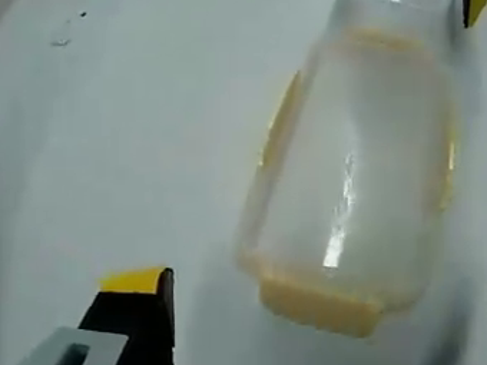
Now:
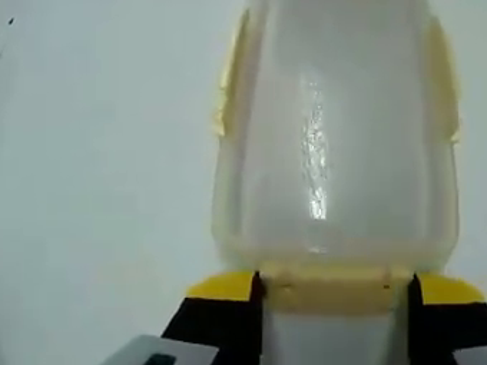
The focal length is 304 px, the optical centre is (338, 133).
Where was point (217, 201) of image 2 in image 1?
[243, 219]
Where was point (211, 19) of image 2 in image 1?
[267, 66]
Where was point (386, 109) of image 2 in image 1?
[398, 173]
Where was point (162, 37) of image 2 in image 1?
[223, 72]
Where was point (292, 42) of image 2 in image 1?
[332, 102]
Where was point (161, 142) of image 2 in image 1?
[206, 161]
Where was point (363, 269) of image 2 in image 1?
[349, 299]
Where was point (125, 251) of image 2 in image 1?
[154, 240]
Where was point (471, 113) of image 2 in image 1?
[472, 189]
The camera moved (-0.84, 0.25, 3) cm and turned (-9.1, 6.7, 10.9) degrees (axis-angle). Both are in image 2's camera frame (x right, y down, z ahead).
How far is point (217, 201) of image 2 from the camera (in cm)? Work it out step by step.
Same point in image 1: (243, 219)
Lens distortion: too large to triangulate
Depth ≈ 13.3 cm
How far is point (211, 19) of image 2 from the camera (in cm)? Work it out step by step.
Same point in image 1: (267, 66)
Lens distortion: too large to triangulate
Depth ≈ 17.1 cm
